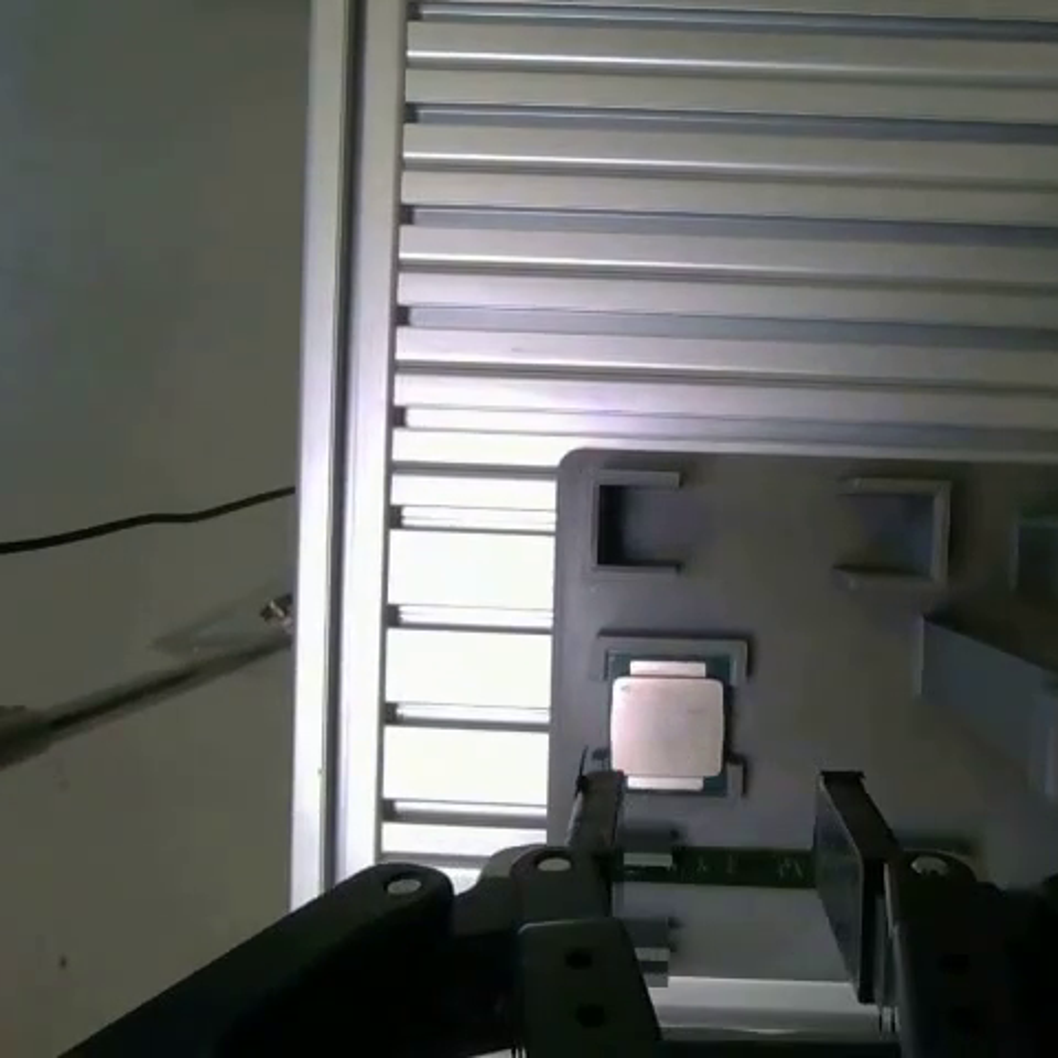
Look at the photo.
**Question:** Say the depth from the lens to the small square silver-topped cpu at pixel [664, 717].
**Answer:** 12.8 inches

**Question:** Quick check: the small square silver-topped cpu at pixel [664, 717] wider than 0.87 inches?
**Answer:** yep

